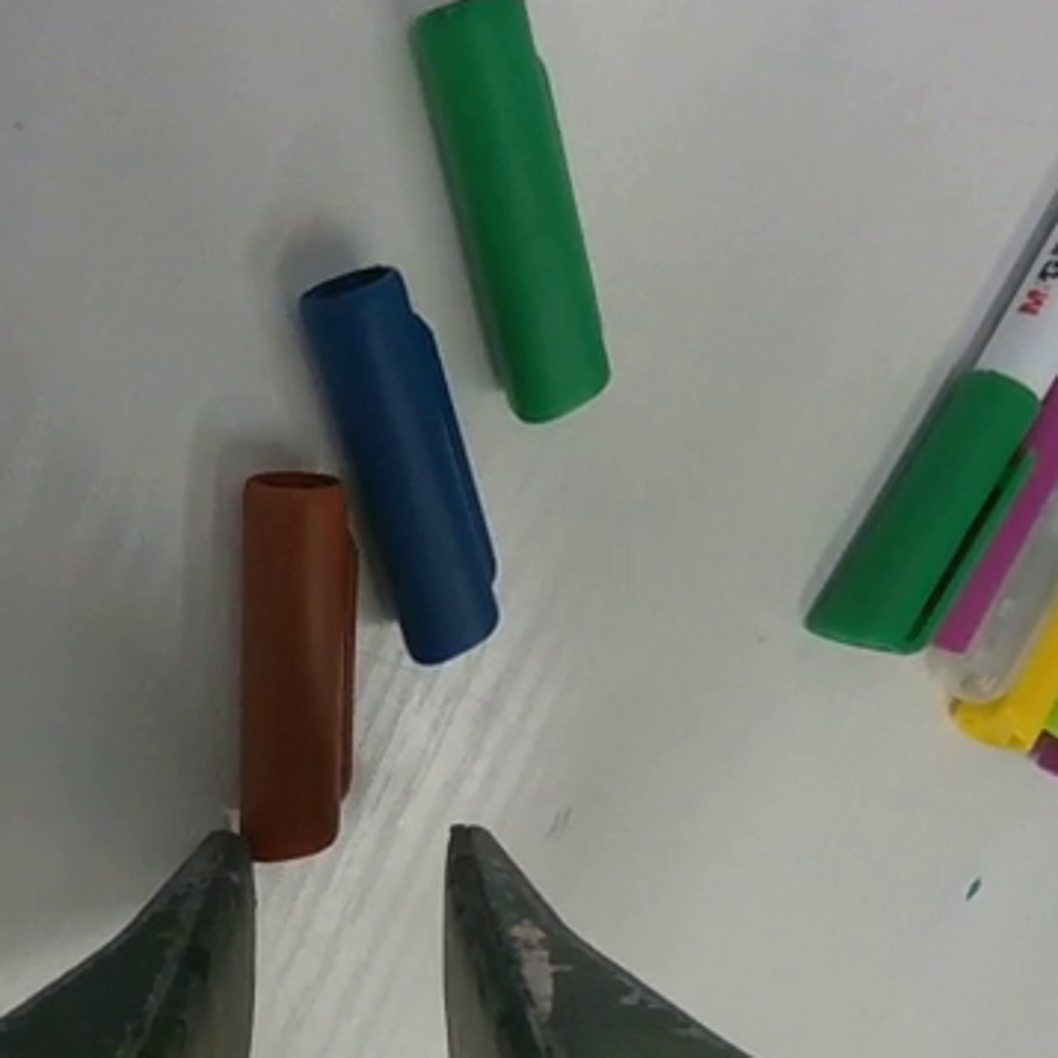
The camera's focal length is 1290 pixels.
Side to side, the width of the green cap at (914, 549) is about 1.6 cm.
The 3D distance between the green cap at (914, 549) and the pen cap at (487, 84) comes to 9.0 cm.
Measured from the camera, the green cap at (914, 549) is 17.4 cm away.
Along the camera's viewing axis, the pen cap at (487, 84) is 12.4 cm out.
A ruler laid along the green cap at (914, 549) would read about 4.1 cm.
